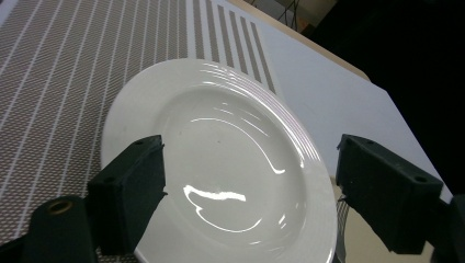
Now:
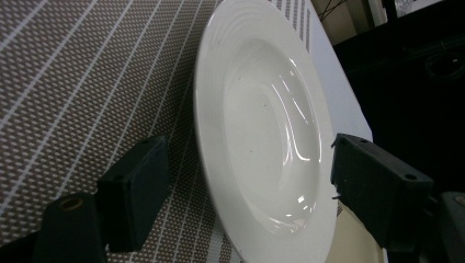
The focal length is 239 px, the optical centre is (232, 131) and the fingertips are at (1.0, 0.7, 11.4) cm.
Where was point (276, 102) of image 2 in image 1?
[233, 130]
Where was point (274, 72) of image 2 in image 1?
[217, 108]
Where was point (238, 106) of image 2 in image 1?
[186, 158]
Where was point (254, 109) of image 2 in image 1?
[207, 150]
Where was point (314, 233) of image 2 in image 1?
[309, 243]
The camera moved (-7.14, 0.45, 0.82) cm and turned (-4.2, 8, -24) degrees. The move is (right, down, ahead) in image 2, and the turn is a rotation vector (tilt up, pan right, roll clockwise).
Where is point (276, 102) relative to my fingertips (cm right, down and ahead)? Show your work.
Same point in image 1: (233, 130)
Lens distortion: small
Corrected for the turn = (233, 130) rotated by (4.2, -8, 24) degrees = (204, 106)
Disparity in x = 204 − 276 = -72 px
Pixels from centre = 204 − 232 = -28 px
Depth = (focal length × move right − pixels from centre × move ahead) / disparity = (239 × (-7.14) − (-28) × 0.82) / (-72) = (-1706.46 − (-22.96)) / (-72) = -1683.5 / (-72) = 23.4 cm
Right of the camera = (x − centre x) × depth / focal length = (276 − 232) × 23.4 / 239 = 4.3 cm
Down from the camera = (y − centre y) × depth / focal length = (102 − 131) × 23.4 / 239 = -2.8 cm
From the fingertips = (right, down, depth) − fingertips = (4.3, -2.8, 23.4) − (1.0, 0.7, 11.4) = (3.3, -3.5, 12.0) cm
Between the fingers? no
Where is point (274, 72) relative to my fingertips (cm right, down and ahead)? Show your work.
Same point in image 1: (217, 108)
Lens distortion: small
Corrected for the turn = (217, 108) rotated by (4.2, -8, 24) degrees = (198, 79)
Disparity in x = 198 − 274 = -76 px
Pixels from centre = 198 − 232 = -34 px
Depth = (focal length × move right − pixels from centre × move ahead) / disparity = (239 × (-7.14) − (-34) × 0.82) / (-76) = (-1706.46 − (-27.88)) / (-76) = -1678.58 / (-76) = 22.1 cm
Right of the camera = (x − centre x) × depth / focal length = (274 − 232) × 22.1 / 239 = 3.9 cm
Down from the camera = (y − centre y) × depth / focal length = (72 − 131) × 22.1 / 239 = -5.5 cm
From the fingertips = (right, down, depth) − fingertips = (3.9, -5.5, 22.1) − (1.0, 0.7, 11.4) = (2.9, -6.2, 10.7) cm
Between the fingers? no
